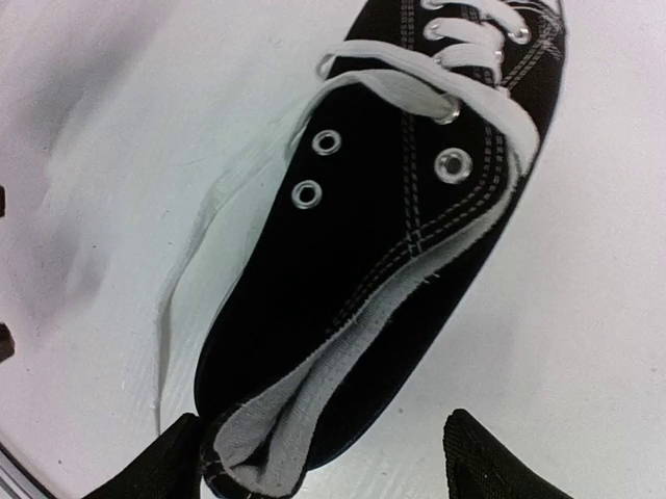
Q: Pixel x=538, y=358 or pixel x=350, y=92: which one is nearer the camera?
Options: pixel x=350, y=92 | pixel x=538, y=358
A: pixel x=350, y=92
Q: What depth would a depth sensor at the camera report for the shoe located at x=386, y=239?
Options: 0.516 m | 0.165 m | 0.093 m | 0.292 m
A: 0.093 m
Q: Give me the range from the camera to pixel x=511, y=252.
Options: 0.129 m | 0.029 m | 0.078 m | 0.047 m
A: 0.129 m
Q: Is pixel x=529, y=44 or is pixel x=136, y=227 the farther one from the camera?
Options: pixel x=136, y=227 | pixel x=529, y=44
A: pixel x=136, y=227
